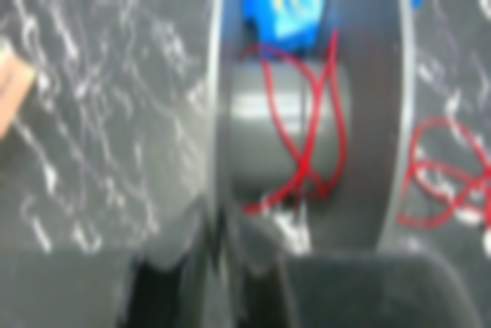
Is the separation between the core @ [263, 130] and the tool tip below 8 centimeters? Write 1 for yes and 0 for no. 1
